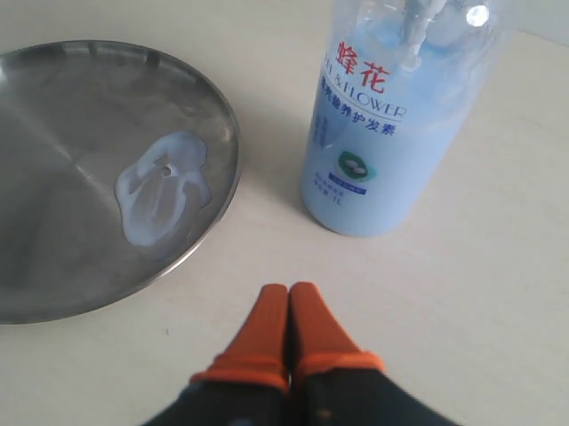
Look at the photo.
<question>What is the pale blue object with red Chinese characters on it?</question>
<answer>a hair product bottle</answer>
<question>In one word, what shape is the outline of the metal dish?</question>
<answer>Round</answer>
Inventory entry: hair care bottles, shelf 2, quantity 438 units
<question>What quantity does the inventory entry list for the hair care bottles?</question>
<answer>The entry lists 438 units.</answer>
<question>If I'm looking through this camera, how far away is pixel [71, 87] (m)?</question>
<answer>0.392 m</answer>
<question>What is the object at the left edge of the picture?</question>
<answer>It is a round grey metal plate or tray.</answer>
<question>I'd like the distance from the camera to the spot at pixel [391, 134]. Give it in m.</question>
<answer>0.232 m</answer>
